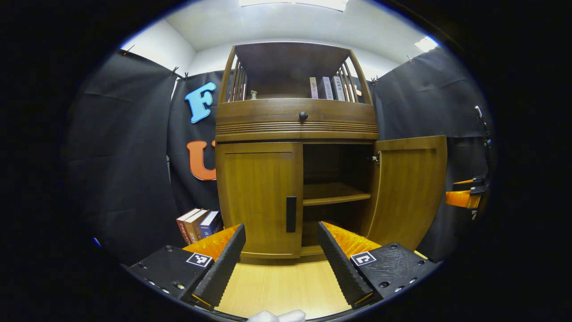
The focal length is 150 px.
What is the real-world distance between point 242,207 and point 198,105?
895mm

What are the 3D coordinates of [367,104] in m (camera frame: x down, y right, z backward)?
(-0.243, 0.307, -0.417)

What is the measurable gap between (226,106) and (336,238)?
0.480 m

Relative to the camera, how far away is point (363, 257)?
0.063 meters

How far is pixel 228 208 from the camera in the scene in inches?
16.95

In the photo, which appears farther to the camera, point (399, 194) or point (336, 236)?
point (399, 194)

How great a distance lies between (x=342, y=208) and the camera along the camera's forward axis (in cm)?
73.3

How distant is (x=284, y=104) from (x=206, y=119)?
71.3cm

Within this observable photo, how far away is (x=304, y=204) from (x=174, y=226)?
38.52 inches

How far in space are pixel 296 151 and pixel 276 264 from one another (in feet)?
1.850

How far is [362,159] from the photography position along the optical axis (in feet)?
1.737

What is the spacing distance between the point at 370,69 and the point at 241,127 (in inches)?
59.41

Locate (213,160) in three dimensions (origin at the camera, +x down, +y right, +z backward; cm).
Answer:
(-1.8, -46.6, -87.8)

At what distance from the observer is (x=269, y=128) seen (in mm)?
418

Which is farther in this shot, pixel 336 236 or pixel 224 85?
pixel 224 85

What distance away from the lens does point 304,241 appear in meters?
0.593

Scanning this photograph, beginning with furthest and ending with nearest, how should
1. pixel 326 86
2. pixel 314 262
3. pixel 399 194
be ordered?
pixel 326 86, pixel 314 262, pixel 399 194

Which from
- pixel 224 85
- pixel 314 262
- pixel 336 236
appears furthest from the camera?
pixel 314 262

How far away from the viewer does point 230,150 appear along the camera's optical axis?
416 millimetres

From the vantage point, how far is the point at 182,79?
0.777m

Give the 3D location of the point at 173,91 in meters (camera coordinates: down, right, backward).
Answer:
(-0.646, -0.870, -0.732)

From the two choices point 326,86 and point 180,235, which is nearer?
point 326,86

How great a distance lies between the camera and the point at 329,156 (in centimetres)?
80.4
